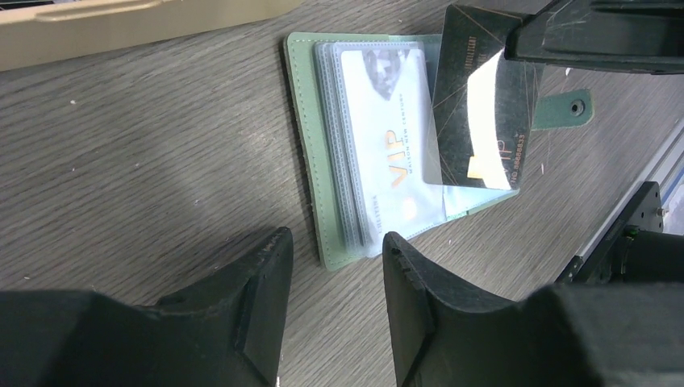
How close are the fingertips to the black VIP credit card, distance-wise (mm)? A rough figure will do. Number only. -> 106
Teleop check — nudging the hand 30 mm forward, would it still be short of the sage-green card holder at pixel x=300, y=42? Yes or no? -> Yes
Left or right: where is the sage-green card holder relative to the jaws? -> left
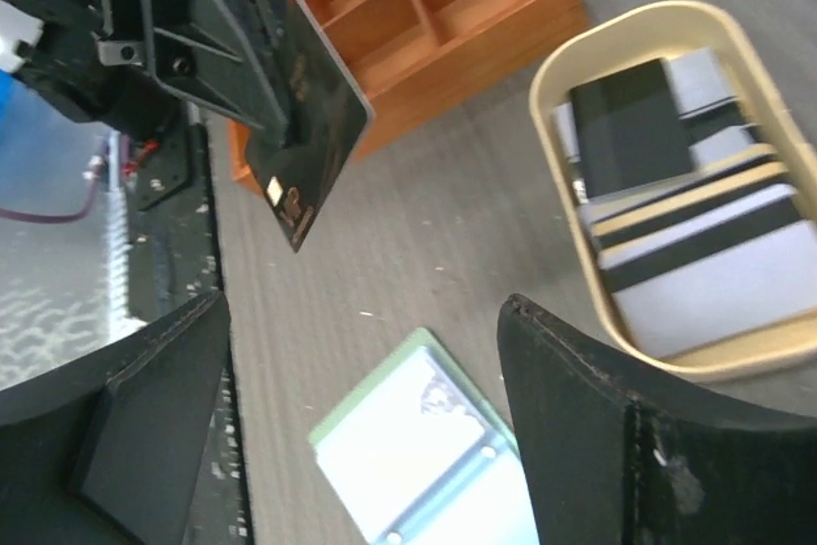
How close are the fingertips to the oval tan tray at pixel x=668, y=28, distance-wise (mm)? A rough figure will do. Number only. -> 262
Teleop check — nudging the hand 35 mm forward, would it still be short of the black VIP credit card? Yes or no? -> Yes
Left or right: where is the black VIP credit card relative to the jaws? -> left
